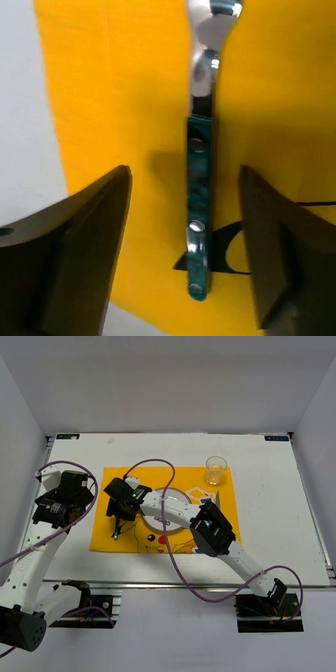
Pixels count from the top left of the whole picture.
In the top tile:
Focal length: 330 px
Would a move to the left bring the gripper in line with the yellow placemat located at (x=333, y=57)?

no

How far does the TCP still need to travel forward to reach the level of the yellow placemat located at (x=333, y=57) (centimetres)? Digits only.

0.9

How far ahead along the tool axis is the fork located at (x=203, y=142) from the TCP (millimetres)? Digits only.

6

